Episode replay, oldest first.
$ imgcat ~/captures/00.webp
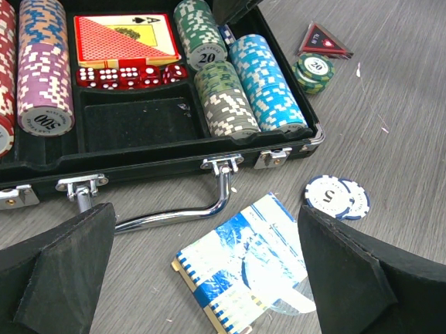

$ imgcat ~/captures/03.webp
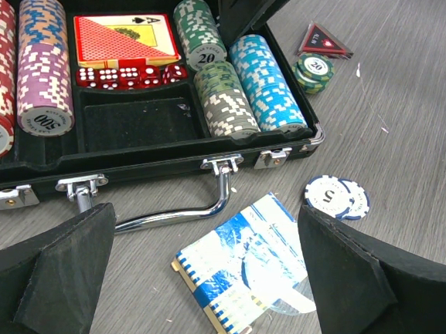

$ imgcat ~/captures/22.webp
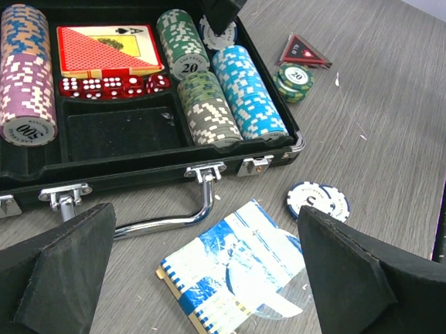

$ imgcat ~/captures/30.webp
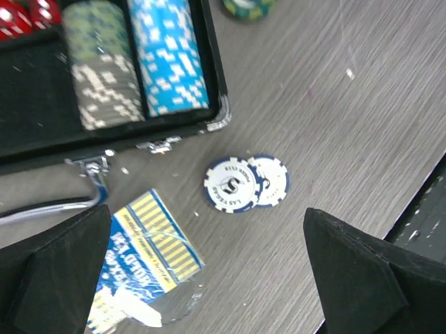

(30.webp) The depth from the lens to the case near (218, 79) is 0.218 metres.
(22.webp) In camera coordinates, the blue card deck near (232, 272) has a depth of 0.231 metres.
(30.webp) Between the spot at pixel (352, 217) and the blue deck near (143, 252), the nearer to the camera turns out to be the blue deck near (143, 252).
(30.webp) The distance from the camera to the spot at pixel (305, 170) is 0.257 metres.
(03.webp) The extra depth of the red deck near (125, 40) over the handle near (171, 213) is 0.061 metres.
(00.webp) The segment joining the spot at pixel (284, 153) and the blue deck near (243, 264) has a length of 0.096 metres.
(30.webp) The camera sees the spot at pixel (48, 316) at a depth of 0.091 metres.
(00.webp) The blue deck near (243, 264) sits 0.228 metres from the camera.
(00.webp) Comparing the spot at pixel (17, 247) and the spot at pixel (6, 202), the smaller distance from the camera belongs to the spot at pixel (17, 247).
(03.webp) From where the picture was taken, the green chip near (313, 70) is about 0.351 metres away.
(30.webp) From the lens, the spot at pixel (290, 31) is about 0.257 metres away.
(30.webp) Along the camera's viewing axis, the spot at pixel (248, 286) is 0.253 metres out.
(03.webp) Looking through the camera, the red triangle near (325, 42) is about 0.407 metres away.
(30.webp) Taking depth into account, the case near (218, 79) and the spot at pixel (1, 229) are 0.194 metres apart.
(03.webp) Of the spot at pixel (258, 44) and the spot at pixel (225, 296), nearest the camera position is the spot at pixel (225, 296).
